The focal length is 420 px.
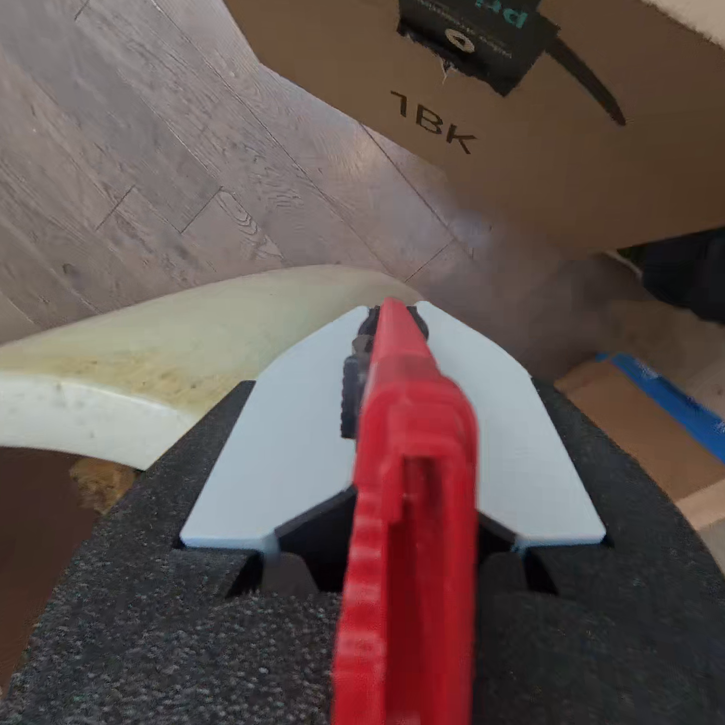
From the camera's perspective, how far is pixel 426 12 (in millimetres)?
204

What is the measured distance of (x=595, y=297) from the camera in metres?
0.922

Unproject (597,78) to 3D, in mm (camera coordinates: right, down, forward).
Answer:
(104, -126, 171)

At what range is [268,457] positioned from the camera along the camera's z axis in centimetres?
7.9

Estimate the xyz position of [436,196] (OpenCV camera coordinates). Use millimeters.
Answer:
(170, -378, 916)

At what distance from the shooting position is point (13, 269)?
117.0 centimetres

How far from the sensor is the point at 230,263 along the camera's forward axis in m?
1.058

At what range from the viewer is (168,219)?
3.443ft

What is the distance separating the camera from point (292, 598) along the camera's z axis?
0.055 meters

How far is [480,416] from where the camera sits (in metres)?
0.084

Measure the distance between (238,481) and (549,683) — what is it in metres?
0.053

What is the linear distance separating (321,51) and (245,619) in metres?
0.398

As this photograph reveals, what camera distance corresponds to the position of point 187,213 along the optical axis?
1036 mm

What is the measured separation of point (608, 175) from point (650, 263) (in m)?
0.599

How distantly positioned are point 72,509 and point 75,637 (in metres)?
0.562

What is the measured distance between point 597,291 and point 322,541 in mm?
1027

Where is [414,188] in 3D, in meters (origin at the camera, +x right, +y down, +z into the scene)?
(0.121, -0.396, 0.920)

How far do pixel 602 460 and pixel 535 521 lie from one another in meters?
0.020
